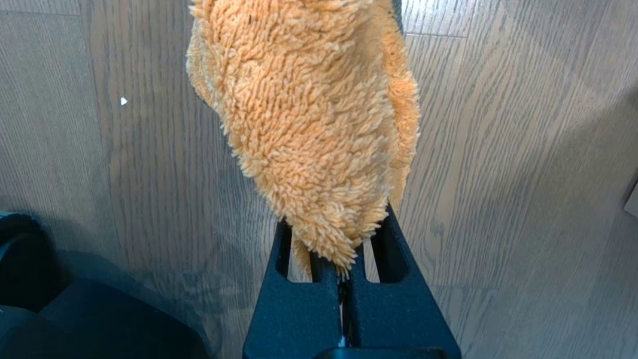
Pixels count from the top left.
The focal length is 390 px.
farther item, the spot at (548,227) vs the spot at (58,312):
the spot at (548,227)
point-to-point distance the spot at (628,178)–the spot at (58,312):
25.7 in
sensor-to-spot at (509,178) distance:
18.3 in
